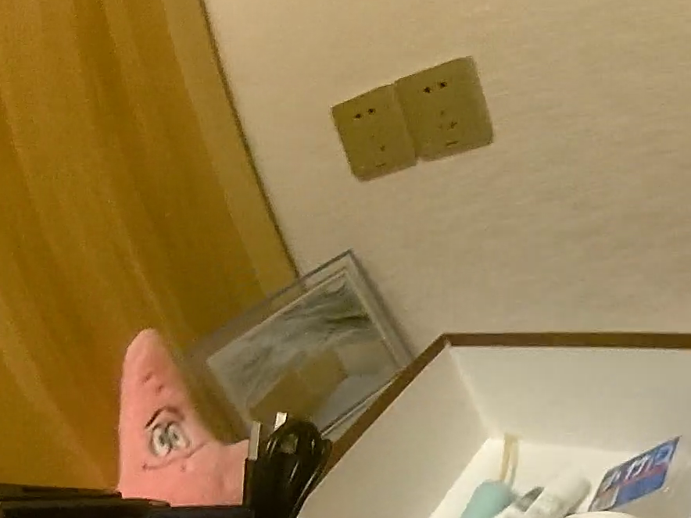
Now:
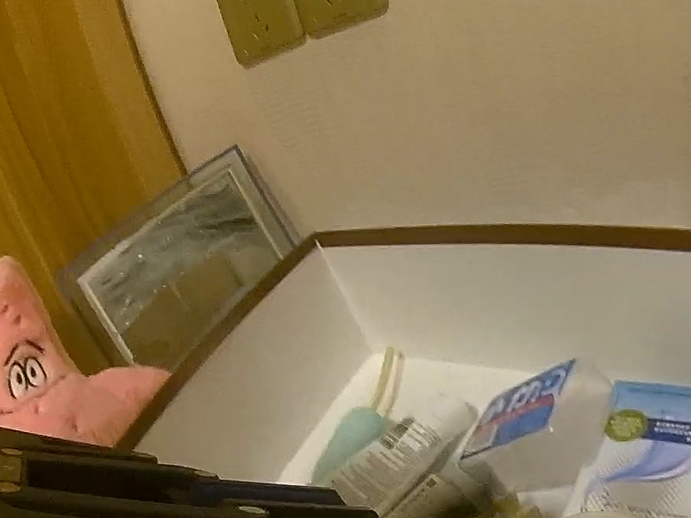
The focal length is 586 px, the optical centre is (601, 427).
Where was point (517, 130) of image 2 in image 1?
[607, 248]
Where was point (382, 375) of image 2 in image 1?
[504, 455]
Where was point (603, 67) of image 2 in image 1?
[678, 195]
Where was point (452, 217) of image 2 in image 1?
[549, 321]
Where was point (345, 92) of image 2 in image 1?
[455, 210]
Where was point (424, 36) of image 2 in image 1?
[526, 165]
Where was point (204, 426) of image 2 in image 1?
[357, 490]
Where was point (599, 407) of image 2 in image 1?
out of view
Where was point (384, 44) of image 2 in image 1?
[490, 171]
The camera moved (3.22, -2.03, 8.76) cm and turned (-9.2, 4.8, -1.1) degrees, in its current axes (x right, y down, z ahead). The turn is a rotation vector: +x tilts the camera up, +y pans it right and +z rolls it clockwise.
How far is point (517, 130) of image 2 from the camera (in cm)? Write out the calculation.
Same point in image 1: (607, 248)
Lens distortion: too large to triangulate
Depth: about 41.9 cm
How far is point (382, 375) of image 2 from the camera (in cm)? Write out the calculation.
Same point in image 1: (504, 455)
Lens distortion: too large to triangulate
Depth: about 41.7 cm
